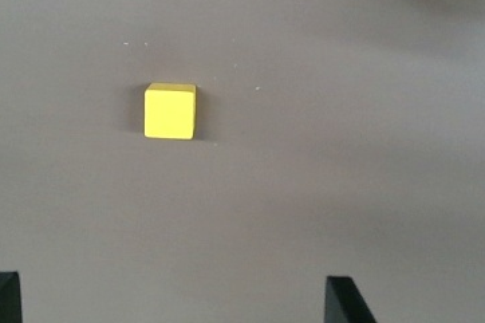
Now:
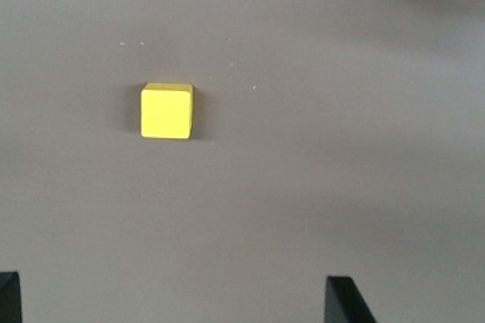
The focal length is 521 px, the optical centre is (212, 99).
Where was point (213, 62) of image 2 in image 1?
[217, 62]
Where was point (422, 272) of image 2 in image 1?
[424, 274]
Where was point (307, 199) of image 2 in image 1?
[309, 200]
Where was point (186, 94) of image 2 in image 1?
[190, 94]
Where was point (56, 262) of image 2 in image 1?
[58, 261]
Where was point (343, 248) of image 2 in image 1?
[345, 249]
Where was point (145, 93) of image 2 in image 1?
[148, 93]
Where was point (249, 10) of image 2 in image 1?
[253, 10]
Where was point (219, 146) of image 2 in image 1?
[221, 147]
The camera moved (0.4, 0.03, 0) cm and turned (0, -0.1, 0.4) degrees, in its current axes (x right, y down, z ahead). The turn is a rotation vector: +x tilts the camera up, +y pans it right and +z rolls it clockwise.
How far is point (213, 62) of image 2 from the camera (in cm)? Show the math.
In image 1: (217, 62)
Lens distortion: small
Corrected for the turn = (217, 62) rotated by (0, 0.1, -0.4) degrees = (218, 62)
Parallax in x = 218 − 213 = 5 px, too small to triangulate
Depth by eye ≈ 56.1 cm
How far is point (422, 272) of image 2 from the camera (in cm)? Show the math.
In image 1: (424, 274)
Lens distortion: small
Corrected for the turn = (424, 274) rotated by (0, 0.1, -0.4) degrees = (426, 273)
Parallax in x = 426 − 422 = 4 px, too small to triangulate
Depth by eye ≈ 60.5 cm
